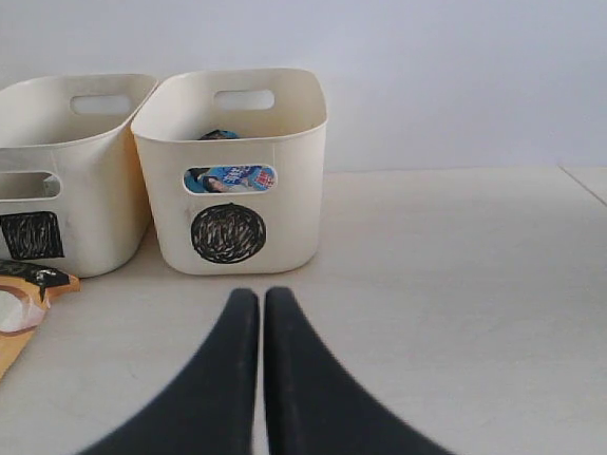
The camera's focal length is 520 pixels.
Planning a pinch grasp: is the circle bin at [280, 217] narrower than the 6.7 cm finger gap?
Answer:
No.
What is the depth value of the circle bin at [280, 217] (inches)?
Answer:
About 18.6 in.
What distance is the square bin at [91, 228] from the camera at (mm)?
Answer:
About 485 mm.
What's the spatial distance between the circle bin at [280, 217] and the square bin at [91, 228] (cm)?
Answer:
Somewhere around 17.6 cm.
